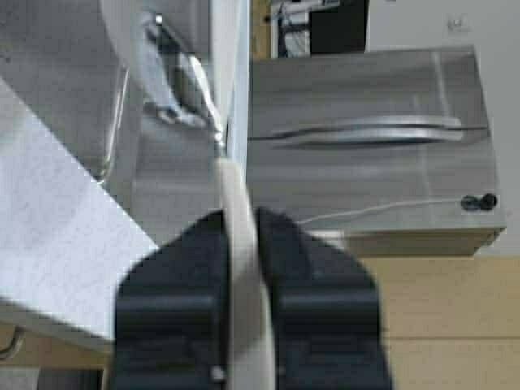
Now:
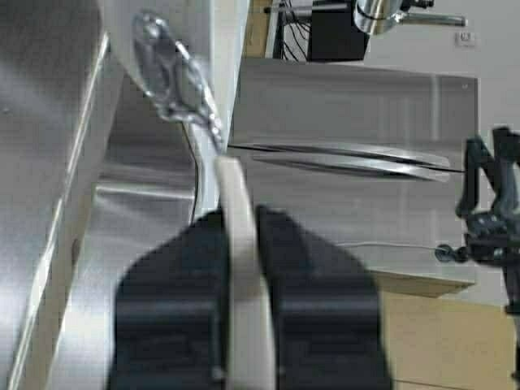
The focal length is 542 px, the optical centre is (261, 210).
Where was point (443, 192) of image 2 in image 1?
[459, 149]
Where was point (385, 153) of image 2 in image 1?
[398, 122]
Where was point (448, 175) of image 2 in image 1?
[462, 133]
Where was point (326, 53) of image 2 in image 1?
[327, 45]
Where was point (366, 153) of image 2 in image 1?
[380, 124]
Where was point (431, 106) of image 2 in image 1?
[434, 73]
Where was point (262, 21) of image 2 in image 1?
[263, 30]
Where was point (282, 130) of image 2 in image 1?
[297, 117]
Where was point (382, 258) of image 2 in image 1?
[410, 218]
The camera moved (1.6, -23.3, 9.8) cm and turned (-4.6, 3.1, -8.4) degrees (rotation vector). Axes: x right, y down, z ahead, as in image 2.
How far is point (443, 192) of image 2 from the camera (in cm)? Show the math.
In image 1: (459, 149)
Lens distortion: small
Corrected for the turn = (459, 149) rotated by (4.6, -3.1, 8.4) degrees = (438, 134)
Disparity in y = 134 - 192 = -58 px
Pixels from centre = 134 - 210 = -76 px
Depth = (focal length · move down - pixels from centre · move ahead) / disparity = (542 · (-23.3) - (-76) · 9.8) / (-58) = (-12628.6 - (-744.8)) / (-58) = -11883.8 / (-58) = 204.9 cm
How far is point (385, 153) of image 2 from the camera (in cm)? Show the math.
In image 1: (398, 122)
Lens distortion: small
Corrected for the turn = (398, 122) rotated by (4.6, -3.1, 8.4) degrees = (384, 97)
Disparity in y = 97 - 153 = -56 px
Pixels from centre = 97 - 210 = -113 px
Depth = (focal length · move down - pixels from centre · move ahead) / disparity = (542 · (-23.3) - (-113) · 9.8) / (-56) = (-12628.6 - (-1107.4)) / (-56) = -11521.2 / (-56) = 205.7 cm
